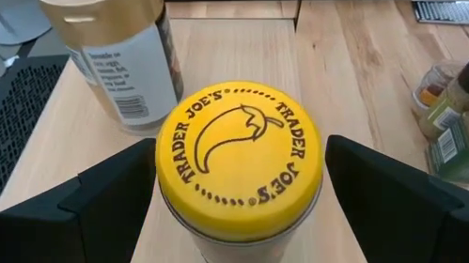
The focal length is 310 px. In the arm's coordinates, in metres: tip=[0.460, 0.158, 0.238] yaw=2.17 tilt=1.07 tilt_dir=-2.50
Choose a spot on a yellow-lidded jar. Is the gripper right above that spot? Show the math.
Yellow-lidded jar: pixel (240, 159)
Going straight down, the gripper lands at: (246, 150)
Error right in the image ≈ -0.002 m
Error up in the image ≈ -0.018 m
Image right, in the arm's axes = (cos(yaw), sin(yaw)) = (cos(2.17), sin(2.17)) = (-0.564, 0.826)
Image up, in the arm's axes = (-sin(yaw), cos(yaw)) = (-0.826, -0.564)
Move = error right * image right + error up * image up = -0.002 * (-0.564, 0.826) + (-0.018) * (-0.826, -0.564) = (0.016, 0.008) m
New position = tip + move = (0.460, 0.158) + (0.016, 0.008) = (0.476, 0.166) m
Length of the move = sqrt(0.016^2 + 0.008^2) = 0.018 m
Lined up (within 0.02 m)? 0.018 < 0.02, so yes
